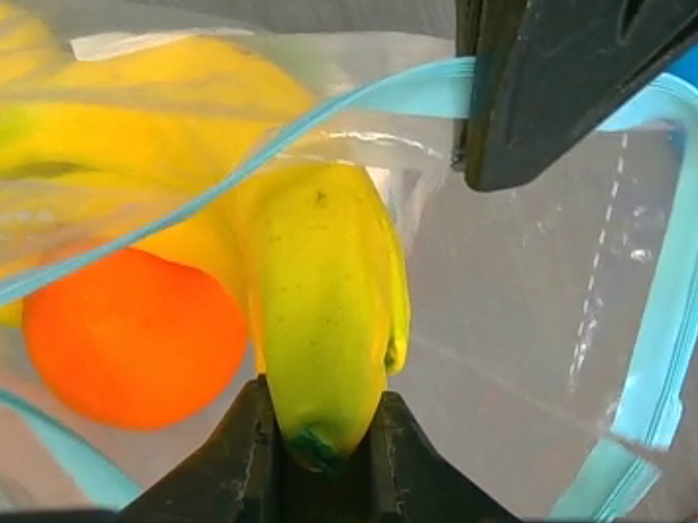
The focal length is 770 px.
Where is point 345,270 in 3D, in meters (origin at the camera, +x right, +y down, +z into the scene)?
(-0.001, 0.002, 0.137)

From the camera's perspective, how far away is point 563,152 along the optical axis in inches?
5.74

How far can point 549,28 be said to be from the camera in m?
0.123

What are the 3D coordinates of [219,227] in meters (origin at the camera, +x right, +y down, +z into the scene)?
(-0.028, -0.007, 0.164)

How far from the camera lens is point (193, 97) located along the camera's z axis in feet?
0.560

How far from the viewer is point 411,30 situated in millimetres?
400

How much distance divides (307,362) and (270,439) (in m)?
0.021

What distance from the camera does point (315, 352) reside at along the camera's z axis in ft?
0.423

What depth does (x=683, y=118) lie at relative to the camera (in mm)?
156

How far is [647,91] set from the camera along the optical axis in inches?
5.73

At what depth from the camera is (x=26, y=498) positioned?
1.114 feet

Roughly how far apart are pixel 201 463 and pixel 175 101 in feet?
0.310

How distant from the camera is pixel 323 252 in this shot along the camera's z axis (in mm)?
139

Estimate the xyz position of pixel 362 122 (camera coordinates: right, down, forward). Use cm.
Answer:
(0.3, -2.6, 14.6)

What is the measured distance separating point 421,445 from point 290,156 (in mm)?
65
